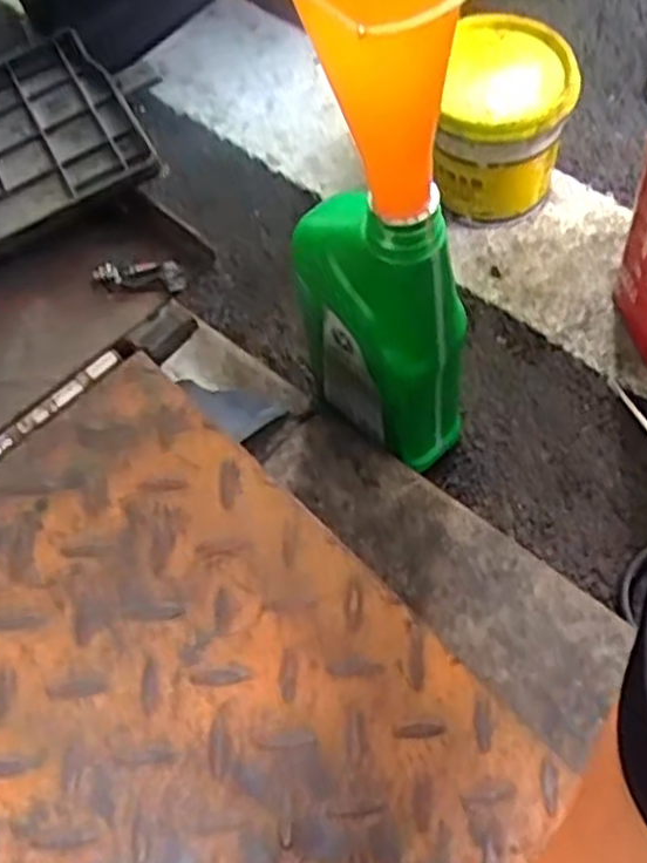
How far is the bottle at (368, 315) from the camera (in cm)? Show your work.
Endpoints: (361, 191), (417, 472)
Actual size ≈ 17.7 cm
Apparent size = √((417 − 361)² + (472 − 191)²) = 287 px
Focal length ≈ 870 px
Distance from the camera = focal length × actual size ÷ apparent size = 870 × 17.7 ÷ 287 = 53.7 cm
